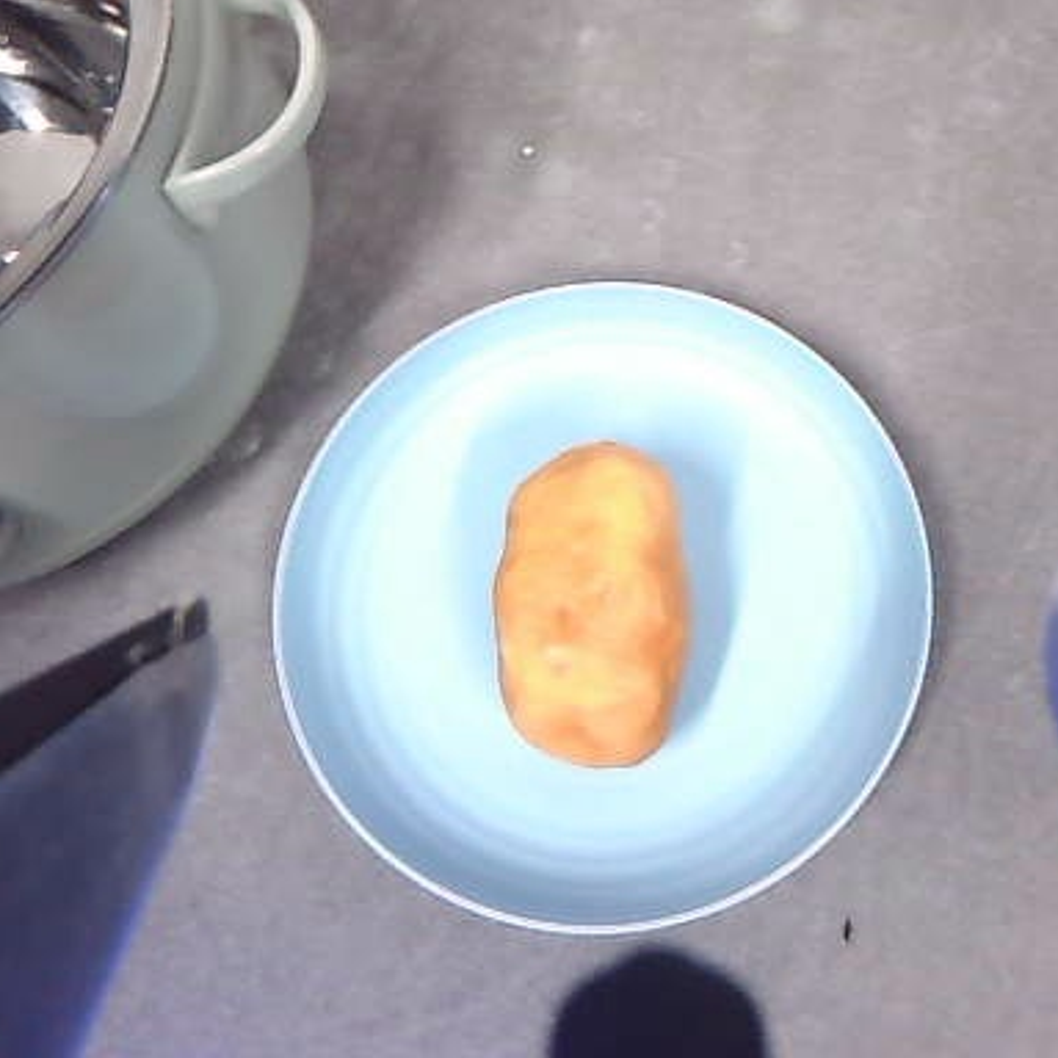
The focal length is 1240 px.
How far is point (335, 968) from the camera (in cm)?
36.3
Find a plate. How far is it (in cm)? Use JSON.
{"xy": [838, 564], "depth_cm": 39.5}
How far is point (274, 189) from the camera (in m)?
0.383
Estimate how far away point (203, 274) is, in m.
0.360
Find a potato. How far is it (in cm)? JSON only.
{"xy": [595, 600], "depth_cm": 34.3}
